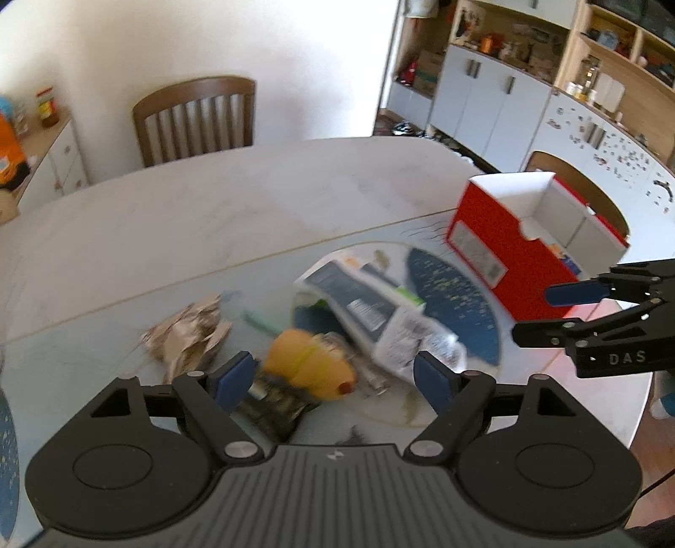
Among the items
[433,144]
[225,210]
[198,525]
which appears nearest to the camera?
[198,525]

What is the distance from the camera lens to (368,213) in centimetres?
46.1

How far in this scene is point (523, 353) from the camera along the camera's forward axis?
32.9cm

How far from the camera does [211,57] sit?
82.3 cm

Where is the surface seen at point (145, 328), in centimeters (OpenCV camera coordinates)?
(-19.6, 4.6, 28.9)

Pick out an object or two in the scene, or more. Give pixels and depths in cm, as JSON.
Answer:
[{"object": "crumpled brown wrapper", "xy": [186, 333], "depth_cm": 24.8}, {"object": "yellow packet", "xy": [310, 367], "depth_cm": 24.5}, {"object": "red box", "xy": [494, 253], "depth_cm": 36.7}]

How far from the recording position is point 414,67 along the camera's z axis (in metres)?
2.305

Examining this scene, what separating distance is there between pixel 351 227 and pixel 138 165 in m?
0.997

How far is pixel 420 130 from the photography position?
2.559 metres

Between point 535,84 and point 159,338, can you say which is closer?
point 159,338

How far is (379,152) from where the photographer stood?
2.003ft

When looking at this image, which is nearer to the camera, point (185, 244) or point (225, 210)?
point (185, 244)

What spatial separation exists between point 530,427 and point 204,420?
81 millimetres

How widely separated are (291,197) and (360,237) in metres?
0.126

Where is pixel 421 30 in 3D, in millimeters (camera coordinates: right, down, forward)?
(804, -2356, 2159)

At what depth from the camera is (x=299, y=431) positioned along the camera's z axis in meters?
0.249

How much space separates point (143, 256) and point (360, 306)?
0.278m

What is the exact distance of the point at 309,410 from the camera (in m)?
0.253
